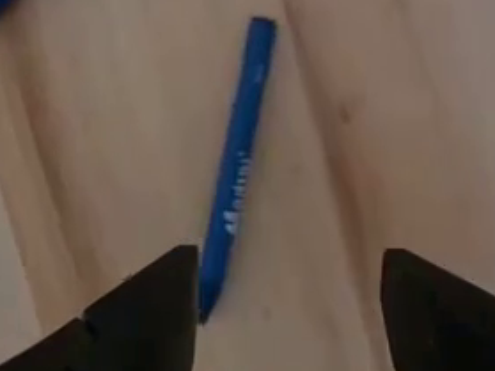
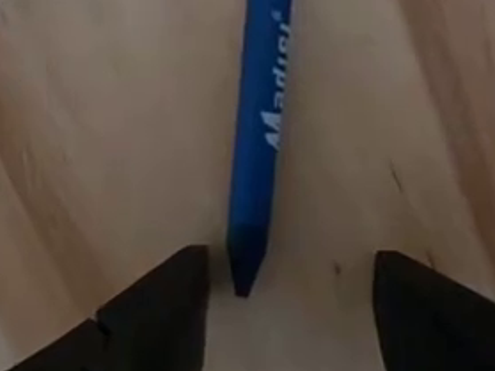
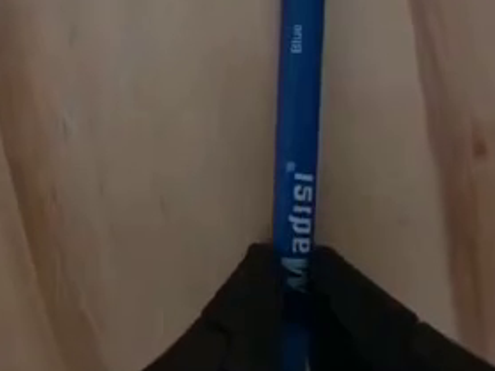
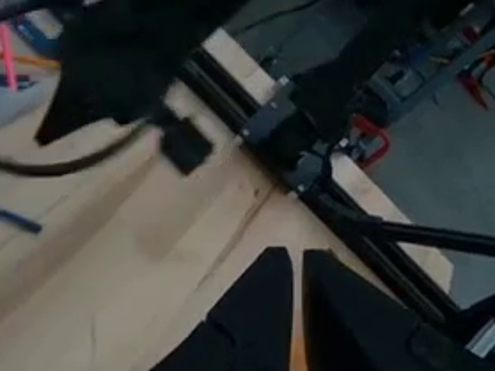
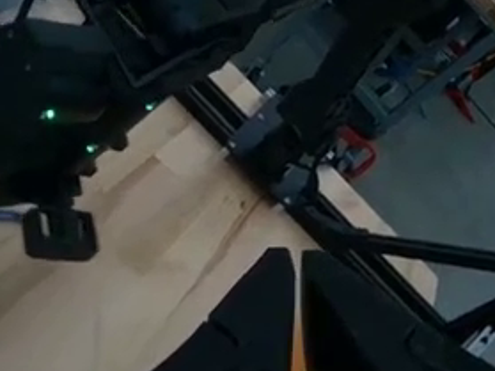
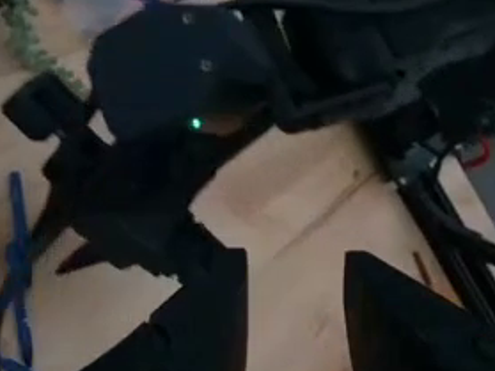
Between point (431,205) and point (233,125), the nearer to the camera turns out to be point (233,125).
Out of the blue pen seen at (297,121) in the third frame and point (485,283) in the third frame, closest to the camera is the blue pen seen at (297,121) in the third frame.
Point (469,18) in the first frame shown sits 165 millimeters from the camera.
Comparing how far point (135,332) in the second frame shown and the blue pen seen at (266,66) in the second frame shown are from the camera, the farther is the blue pen seen at (266,66) in the second frame shown.
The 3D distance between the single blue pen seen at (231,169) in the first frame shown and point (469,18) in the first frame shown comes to 82 millimeters.
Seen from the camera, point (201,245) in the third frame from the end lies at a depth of 657 millimeters.
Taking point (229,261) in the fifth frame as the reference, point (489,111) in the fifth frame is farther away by 4215 millimeters.
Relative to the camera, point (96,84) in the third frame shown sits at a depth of 104 millimeters.
